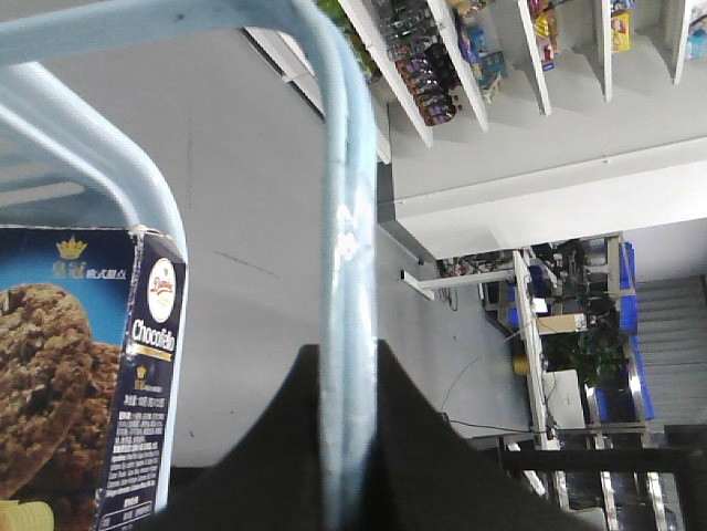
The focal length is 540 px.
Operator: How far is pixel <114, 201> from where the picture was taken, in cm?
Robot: That's 20.4 cm.
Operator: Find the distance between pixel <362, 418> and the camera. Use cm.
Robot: The depth is 8.5 cm.
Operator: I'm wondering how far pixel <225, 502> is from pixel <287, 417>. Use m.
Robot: Around 0.023 m, point to point.
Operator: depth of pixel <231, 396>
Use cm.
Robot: I'd say 162.5 cm.
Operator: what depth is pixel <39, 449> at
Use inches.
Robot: 6.6 in, roughly.
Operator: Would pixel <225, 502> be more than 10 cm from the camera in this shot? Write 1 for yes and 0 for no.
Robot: 0
